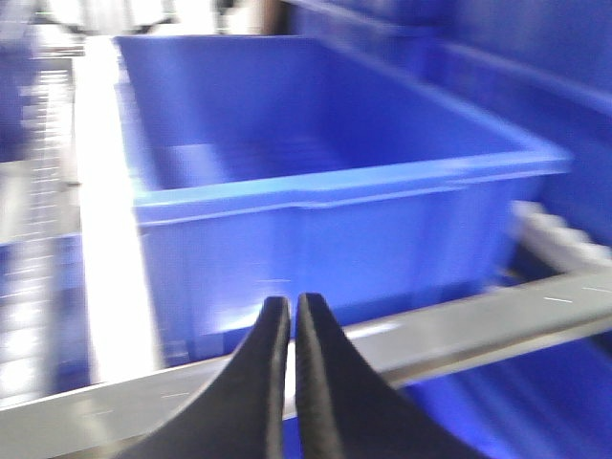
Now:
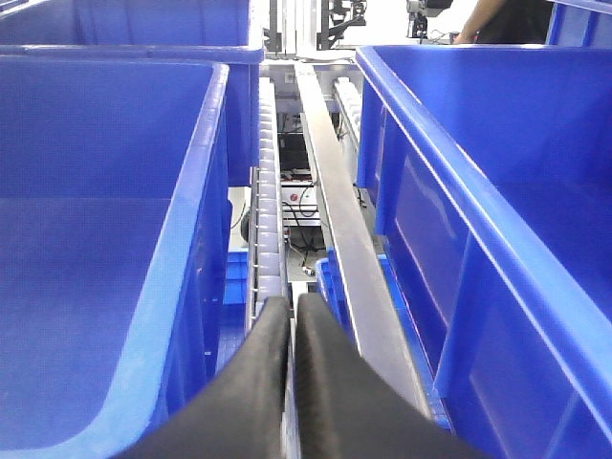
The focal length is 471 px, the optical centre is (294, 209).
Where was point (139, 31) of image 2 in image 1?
out of view
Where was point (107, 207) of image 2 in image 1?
out of view
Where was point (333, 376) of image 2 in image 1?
on the gripper
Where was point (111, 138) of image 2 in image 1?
out of view
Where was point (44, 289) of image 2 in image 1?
out of view
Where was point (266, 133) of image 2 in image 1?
[53, 119]
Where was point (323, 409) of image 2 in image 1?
on the gripper
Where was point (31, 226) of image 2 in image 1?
out of view
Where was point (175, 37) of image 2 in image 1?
out of view
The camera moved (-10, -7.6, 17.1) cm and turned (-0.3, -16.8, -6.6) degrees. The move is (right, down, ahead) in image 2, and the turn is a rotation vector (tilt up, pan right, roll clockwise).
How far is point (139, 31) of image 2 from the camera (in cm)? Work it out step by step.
Same point in image 1: out of view, so can't triangulate
Depth by eye ≈ 87.6 cm
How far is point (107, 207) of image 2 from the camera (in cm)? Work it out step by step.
Same point in image 1: out of view, so can't triangulate
Depth by eye ≈ 51.2 cm
